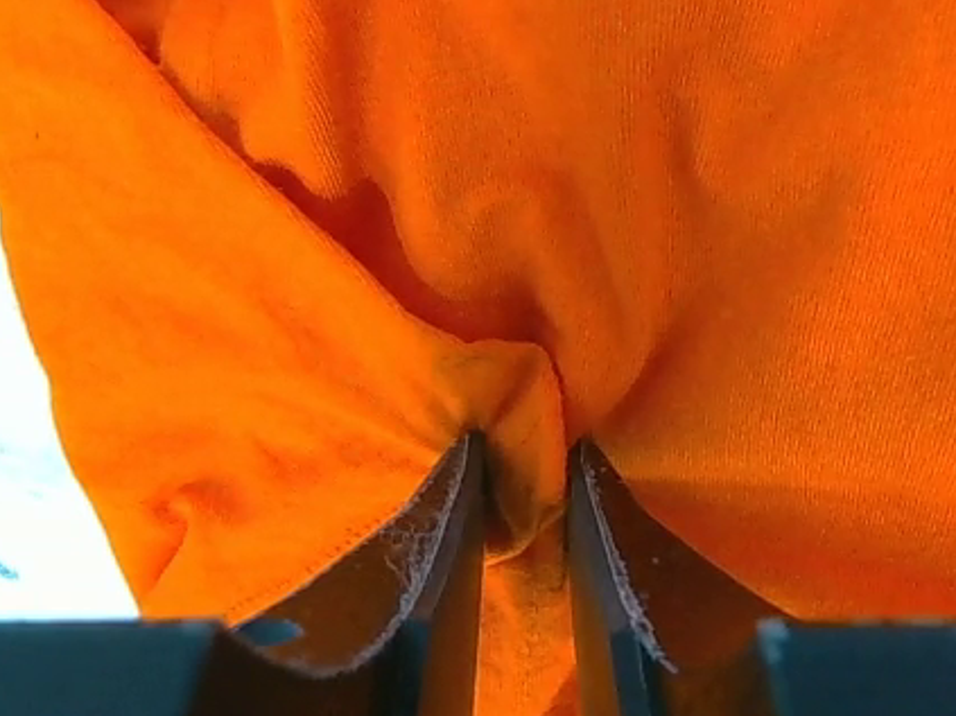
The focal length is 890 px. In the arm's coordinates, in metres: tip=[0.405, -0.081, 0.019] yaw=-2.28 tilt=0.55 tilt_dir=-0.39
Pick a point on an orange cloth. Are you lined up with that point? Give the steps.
Orange cloth: at (794, 147)
Going straight down, the gripper lands at: (524, 464)
Error right in the image ≈ 0.038 m
Error up in the image ≈ 0.054 m
Image right, in the arm's axes = (cos(yaw), sin(yaw)) = (cos(-2.28), sin(-2.28)) = (-0.651, -0.759)
Image up, in the arm's axes = (-sin(yaw), cos(yaw)) = (0.759, -0.651)
Move = error right * image right + error up * image up = 0.038 * (-0.651, -0.759) + 0.054 * (0.759, -0.651) = (0.016, -0.064) m
Target = tip + move = (0.405, -0.081) + (0.016, -0.064) = (0.421, -0.145) m
Length of the move = sqrt(0.016^2 + (-0.064)^2) = 0.066 m
Lined up (within 0.02 m)? 0.066 >= 0.02, so no
